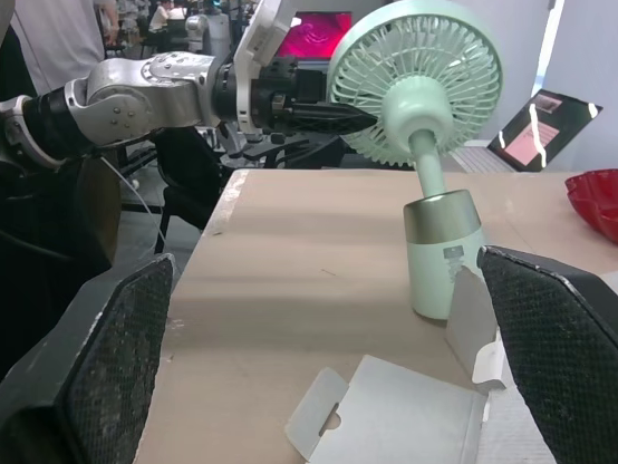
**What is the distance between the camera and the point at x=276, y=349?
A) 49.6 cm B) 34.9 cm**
B

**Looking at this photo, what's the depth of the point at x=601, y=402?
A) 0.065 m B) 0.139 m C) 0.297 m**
A

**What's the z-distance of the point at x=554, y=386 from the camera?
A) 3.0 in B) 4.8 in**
A

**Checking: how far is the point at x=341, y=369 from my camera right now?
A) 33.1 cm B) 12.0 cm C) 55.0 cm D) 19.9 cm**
A

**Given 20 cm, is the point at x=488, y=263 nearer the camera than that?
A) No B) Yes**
B

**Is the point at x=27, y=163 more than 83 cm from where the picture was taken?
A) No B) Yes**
A

